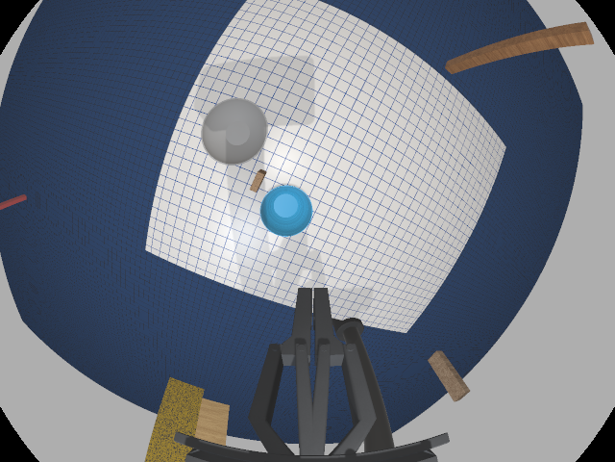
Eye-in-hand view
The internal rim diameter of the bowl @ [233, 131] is 13.1 cm.
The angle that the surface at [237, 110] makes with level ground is 43°.
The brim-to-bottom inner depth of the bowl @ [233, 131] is 4.3 cm.
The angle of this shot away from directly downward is 21°.
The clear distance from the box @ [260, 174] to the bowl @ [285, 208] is 1.8 cm.
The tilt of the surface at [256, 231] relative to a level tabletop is 0°.
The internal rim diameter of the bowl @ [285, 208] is 10.4 cm.
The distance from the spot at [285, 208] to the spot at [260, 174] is 12.0 cm.
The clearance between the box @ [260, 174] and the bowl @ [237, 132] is 2.6 cm.
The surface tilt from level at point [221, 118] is 41°.
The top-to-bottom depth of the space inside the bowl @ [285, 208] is 5.3 cm.
